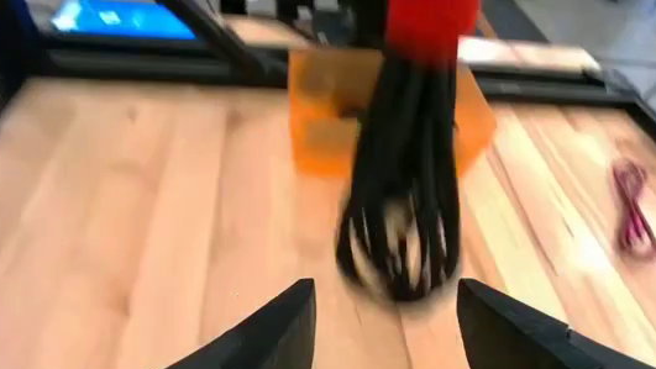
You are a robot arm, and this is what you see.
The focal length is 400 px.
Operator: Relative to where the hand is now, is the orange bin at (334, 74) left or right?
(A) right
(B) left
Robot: (B)
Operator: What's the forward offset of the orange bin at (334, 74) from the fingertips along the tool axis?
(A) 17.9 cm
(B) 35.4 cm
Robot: (B)
